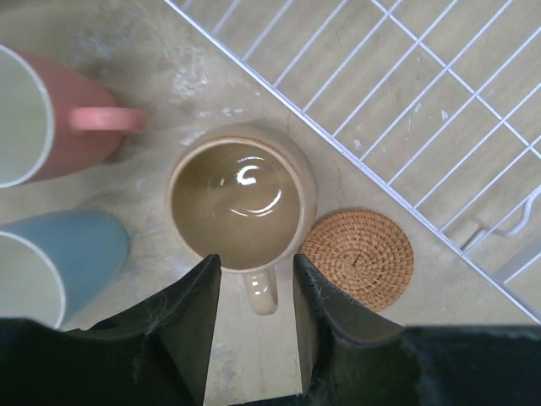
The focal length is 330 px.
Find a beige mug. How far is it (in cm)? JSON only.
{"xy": [243, 190], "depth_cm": 28.3}
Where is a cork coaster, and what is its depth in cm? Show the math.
Pixel: (361, 251)
Endpoints: (321, 221), (407, 285)
Size in the image = √((407 − 321)² + (285 − 221)²) = 107 px
Actual size ≈ 9.5 cm
Depth = focal length × actual size / size in the image = 330 × 9.5 / 107 = 29.3 cm
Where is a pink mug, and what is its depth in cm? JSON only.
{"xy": [62, 124], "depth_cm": 18.8}
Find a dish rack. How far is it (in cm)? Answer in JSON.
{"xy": [407, 30], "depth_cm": 24.7}
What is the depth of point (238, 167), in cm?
27.9
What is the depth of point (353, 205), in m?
0.281
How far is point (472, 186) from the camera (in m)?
0.270
